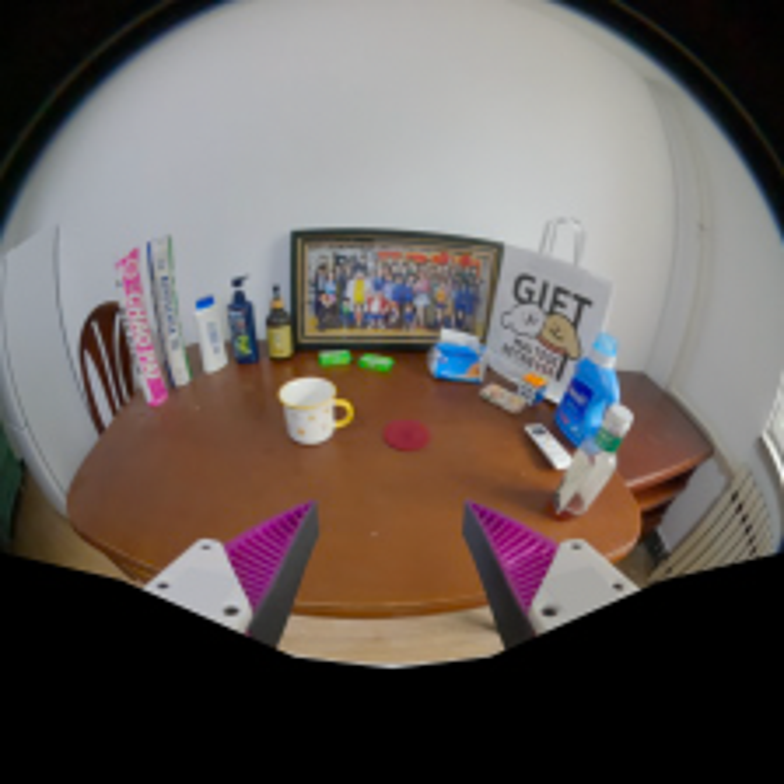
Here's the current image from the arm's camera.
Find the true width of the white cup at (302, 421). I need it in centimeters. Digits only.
10.3

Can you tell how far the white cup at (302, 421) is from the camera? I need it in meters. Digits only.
0.478

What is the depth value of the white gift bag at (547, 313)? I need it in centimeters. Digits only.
63.7

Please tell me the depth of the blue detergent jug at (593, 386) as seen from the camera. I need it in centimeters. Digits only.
49.4

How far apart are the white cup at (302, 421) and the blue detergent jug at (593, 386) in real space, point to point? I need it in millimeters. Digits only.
531

